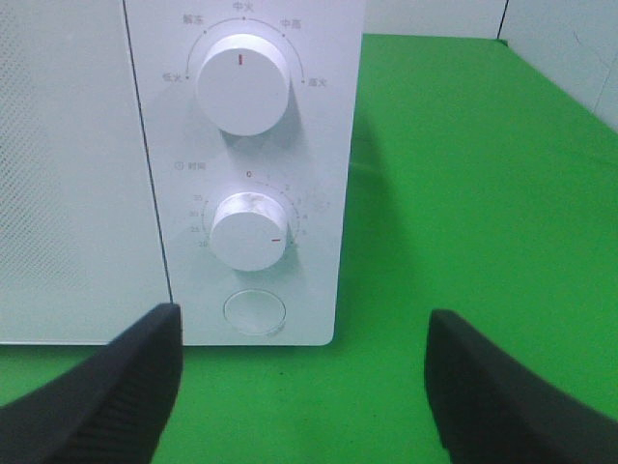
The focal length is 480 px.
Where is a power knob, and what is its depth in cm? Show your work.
Pixel: (241, 85)
Endpoints: (240, 134), (245, 34)
Size in pixels = sqrt((245 - 240)^2 + (134 - 34)^2) = 100 px
Real size: about 3.9 cm
Distance from the camera = focal length * real size / size in pixels = 480 * 3.9 / 100 = 18.7 cm
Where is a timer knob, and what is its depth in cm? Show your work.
Pixel: (250, 229)
Endpoints: (249, 192), (249, 271)
Size in pixels = 271 - 192 = 79 px
Real size: about 3.9 cm
Distance from the camera = focal length * real size / size in pixels = 480 * 3.9 / 79 = 23.7 cm
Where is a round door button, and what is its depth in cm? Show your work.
Pixel: (254, 312)
Endpoints: (224, 312), (285, 312)
Size in pixels = 285 - 224 = 61 px
Real size: about 3.4 cm
Distance from the camera = focal length * real size / size in pixels = 480 * 3.4 / 61 = 26.8 cm
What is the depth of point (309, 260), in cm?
25.7
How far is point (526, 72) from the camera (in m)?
0.816
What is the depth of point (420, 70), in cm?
81.0
